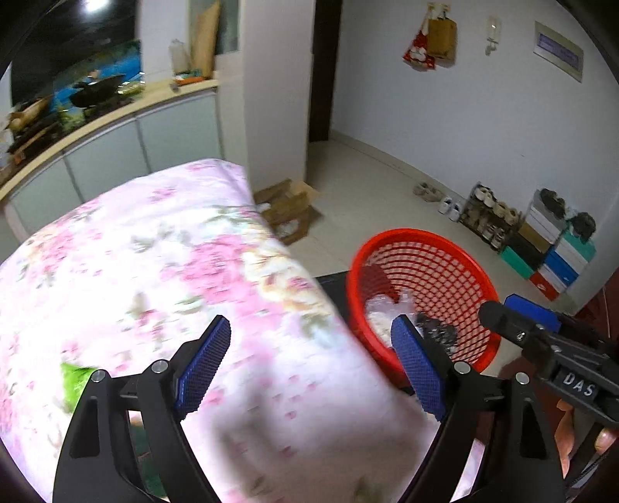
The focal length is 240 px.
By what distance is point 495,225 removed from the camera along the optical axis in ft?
4.038

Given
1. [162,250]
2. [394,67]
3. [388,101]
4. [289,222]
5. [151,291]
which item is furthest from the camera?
[388,101]

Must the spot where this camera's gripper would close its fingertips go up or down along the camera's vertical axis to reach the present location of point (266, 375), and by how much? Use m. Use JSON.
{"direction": "down", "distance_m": 0.050}

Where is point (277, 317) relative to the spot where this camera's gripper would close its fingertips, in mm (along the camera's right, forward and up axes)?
(-25, 55, -14)

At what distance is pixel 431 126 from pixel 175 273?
1.925 metres

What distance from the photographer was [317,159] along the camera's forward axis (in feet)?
6.124

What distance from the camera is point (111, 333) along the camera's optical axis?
0.520 feet

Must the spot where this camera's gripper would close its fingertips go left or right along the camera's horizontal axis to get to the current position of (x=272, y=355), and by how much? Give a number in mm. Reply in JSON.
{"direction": "left", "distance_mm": 26}

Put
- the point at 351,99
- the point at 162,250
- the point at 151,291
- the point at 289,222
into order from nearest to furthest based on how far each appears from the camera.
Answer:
the point at 151,291, the point at 162,250, the point at 289,222, the point at 351,99

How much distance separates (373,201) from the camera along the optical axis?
150.7cm

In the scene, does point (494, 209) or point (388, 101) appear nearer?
point (494, 209)

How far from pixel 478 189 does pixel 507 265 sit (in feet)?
1.795

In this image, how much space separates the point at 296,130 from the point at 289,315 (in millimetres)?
991

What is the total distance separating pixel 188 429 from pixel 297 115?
42.56 inches

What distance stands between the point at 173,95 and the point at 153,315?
990mm

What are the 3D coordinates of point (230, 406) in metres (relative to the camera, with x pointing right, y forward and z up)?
(-0.055, 0.137, -0.105)

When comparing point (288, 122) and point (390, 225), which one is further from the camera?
point (390, 225)

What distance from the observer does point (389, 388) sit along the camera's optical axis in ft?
0.505

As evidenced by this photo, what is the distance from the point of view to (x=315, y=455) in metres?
0.116

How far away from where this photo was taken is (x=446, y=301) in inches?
12.57

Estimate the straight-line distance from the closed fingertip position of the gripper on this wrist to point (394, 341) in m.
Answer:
0.049

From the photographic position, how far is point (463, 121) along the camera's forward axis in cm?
122.1

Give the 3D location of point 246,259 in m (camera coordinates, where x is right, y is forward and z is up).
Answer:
(-0.060, 0.225, -0.002)

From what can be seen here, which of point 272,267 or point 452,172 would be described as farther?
point 452,172

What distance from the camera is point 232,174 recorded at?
406 millimetres

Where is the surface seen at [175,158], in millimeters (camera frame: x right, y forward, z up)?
(-616, 909, 455)

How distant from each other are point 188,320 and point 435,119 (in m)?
1.935
